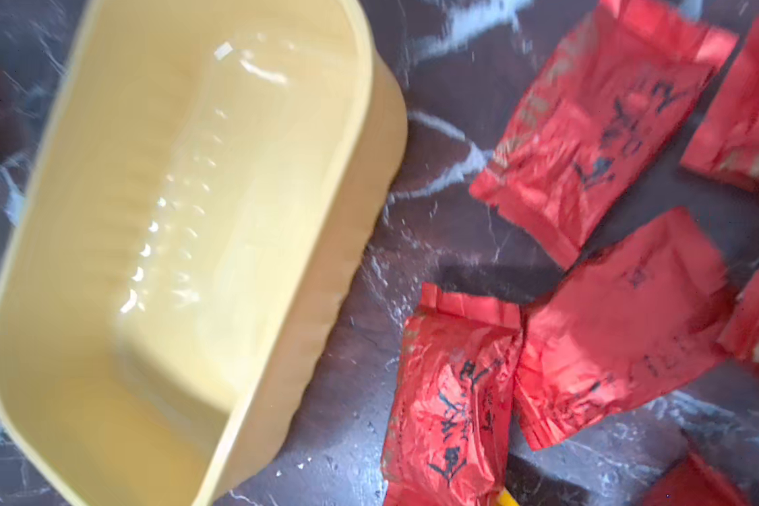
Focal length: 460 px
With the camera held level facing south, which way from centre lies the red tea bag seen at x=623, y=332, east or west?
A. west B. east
A
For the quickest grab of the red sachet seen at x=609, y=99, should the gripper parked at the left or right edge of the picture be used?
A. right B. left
A
